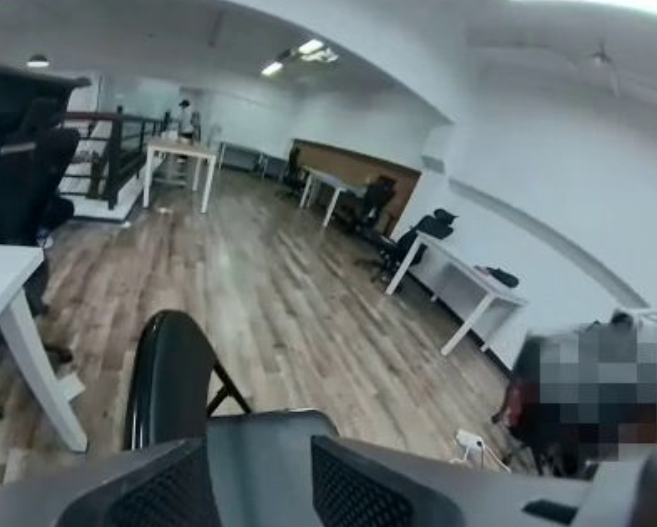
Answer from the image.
Find out if the point at (405, 235) is farther than 200 centimeters from the camera
Yes or no?
=> yes
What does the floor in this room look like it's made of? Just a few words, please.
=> Wood or wood-look planks
how far away is the point at (412, 233) from the camera in this shot
=> roughly 321 centimeters
How far does the camera sit from the seat at (259, 509)?
=> roughly 36 centimeters
how far is it the point at (387, 104) to the seat at (259, 509)
=> roughly 526 centimeters
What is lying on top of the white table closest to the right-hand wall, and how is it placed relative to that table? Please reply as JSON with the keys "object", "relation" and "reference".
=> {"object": "dark item", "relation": "on", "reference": "white table"}
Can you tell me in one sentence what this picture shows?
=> A tilted, wide-angle view of an open office-like room with white tables, black chairs, a plank floor and white walls, with a person standing in the far background and a pixelated area at the lower right.
